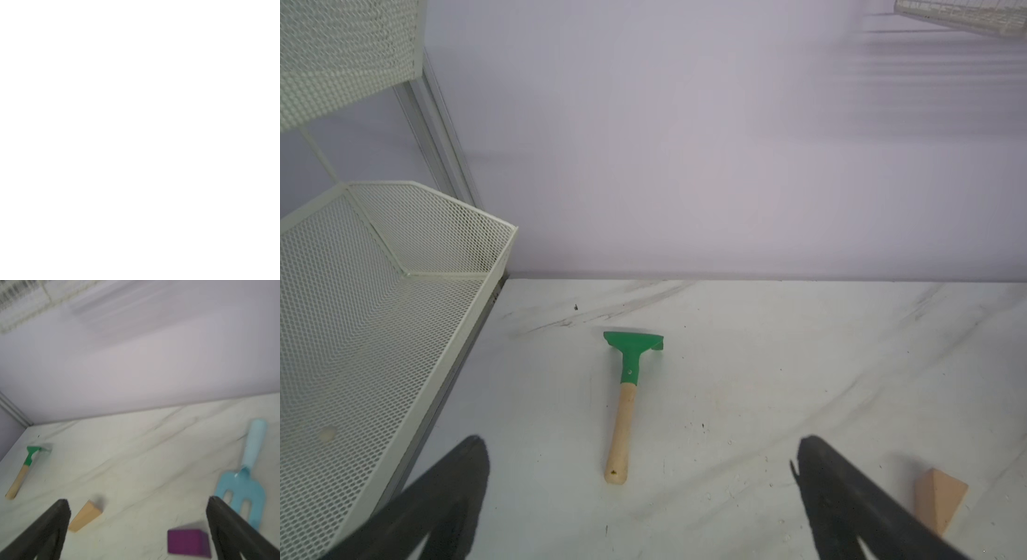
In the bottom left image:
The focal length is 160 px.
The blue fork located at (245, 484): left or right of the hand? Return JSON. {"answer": "right"}
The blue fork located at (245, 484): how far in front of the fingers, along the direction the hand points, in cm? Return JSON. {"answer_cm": 12.8}
